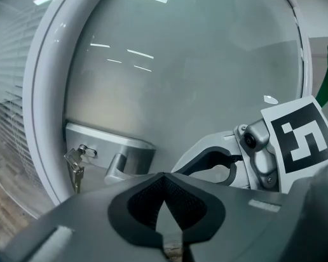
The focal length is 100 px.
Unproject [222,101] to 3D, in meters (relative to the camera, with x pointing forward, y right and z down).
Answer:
(0.160, 0.110, -0.056)

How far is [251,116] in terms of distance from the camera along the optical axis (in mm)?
192

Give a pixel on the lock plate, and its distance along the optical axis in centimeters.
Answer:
[110, 150], 15.3 centimeters

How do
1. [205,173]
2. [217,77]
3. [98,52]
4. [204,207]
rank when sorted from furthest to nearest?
[205,173], [217,77], [98,52], [204,207]

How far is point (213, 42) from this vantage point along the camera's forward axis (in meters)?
0.117

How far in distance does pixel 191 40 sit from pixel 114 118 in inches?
6.93

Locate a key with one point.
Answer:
(76, 168)

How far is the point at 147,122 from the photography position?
0.154 meters

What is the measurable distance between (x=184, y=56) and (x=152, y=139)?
0.479 ft

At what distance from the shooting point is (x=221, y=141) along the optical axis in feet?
0.390

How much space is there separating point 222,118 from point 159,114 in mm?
127

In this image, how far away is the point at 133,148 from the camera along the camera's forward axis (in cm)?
16.0

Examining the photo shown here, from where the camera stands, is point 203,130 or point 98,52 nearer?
point 98,52

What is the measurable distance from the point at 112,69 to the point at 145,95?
0.064 meters

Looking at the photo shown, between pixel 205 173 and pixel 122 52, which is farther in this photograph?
pixel 205 173

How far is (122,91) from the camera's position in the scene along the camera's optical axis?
0.131 meters

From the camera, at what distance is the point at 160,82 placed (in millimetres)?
134

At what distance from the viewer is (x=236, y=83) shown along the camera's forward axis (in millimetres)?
152

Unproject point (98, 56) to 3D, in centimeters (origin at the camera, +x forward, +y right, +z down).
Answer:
(10.4, -9.8, -11.0)
